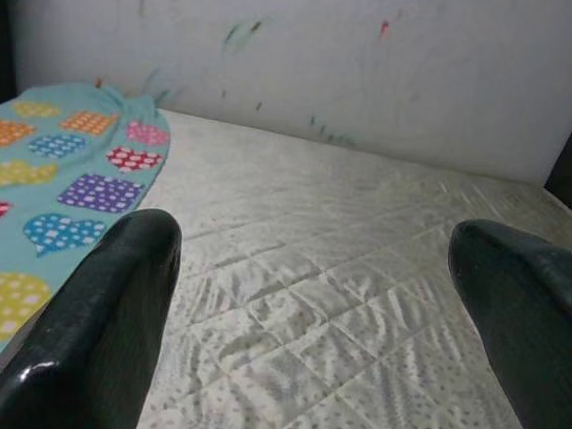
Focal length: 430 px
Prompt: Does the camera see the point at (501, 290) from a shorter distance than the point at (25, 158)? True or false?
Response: True.

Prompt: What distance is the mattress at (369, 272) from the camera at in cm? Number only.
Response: 82.6

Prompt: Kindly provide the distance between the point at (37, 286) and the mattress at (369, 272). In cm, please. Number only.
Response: 56.3

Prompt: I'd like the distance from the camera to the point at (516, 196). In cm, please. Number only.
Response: 139.4

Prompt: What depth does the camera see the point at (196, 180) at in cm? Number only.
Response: 101.5

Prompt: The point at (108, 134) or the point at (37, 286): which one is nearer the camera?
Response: point at (37, 286)

